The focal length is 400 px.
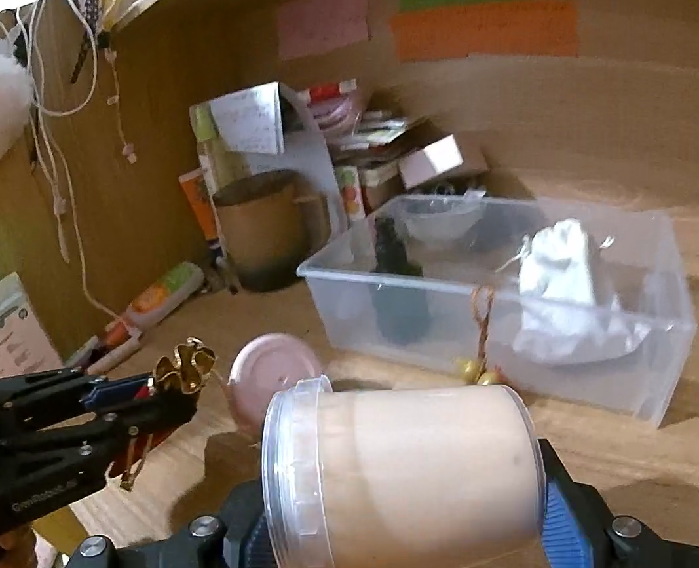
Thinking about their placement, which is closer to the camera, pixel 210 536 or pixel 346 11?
pixel 210 536

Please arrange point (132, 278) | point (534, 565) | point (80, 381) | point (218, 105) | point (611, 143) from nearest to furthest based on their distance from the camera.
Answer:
point (534, 565)
point (80, 381)
point (611, 143)
point (218, 105)
point (132, 278)

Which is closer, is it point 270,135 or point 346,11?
point 270,135

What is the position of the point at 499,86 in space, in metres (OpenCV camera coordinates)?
(0.152, -0.223, 0.385)

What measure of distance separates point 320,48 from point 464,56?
193 mm

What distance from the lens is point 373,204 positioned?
1.412 ft

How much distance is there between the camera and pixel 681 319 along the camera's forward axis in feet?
0.496

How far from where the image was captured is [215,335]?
387 millimetres

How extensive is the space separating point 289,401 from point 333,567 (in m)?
0.044

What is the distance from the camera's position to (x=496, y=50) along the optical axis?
0.366 meters

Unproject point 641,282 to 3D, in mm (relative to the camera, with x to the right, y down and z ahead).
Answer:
(250, -10, 286)

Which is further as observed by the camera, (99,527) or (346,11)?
(346,11)

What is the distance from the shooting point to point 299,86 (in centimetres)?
52.2

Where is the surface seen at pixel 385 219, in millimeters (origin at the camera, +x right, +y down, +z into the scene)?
(24, -44, 276)

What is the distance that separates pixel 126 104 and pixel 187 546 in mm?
517

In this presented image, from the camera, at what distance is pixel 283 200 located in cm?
40.7

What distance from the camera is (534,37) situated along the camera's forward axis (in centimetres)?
33.5

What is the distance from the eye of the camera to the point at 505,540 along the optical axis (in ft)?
0.263

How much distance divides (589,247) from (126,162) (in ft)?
1.624

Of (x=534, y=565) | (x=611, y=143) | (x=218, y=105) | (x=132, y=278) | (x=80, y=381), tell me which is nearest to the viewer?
(x=534, y=565)

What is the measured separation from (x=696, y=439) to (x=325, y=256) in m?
0.289

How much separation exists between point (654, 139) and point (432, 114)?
252mm

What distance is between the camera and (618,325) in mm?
172
